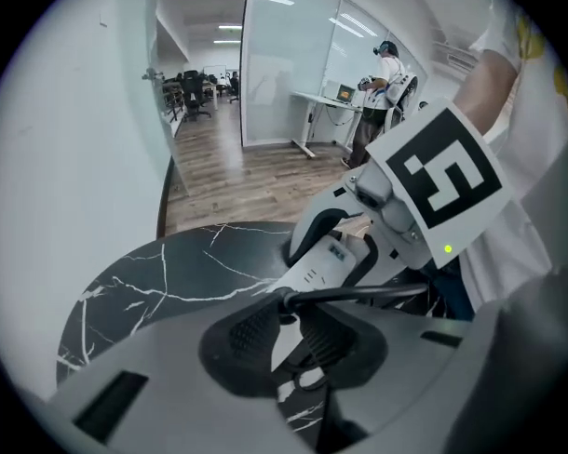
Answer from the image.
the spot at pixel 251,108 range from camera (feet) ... 4.6
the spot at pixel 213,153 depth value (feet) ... 5.3
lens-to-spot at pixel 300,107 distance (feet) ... 5.2
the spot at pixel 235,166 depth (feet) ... 4.9
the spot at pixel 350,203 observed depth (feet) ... 0.4
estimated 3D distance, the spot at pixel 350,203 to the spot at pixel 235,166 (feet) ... 5.4
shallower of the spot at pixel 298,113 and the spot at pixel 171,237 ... spot at pixel 171,237
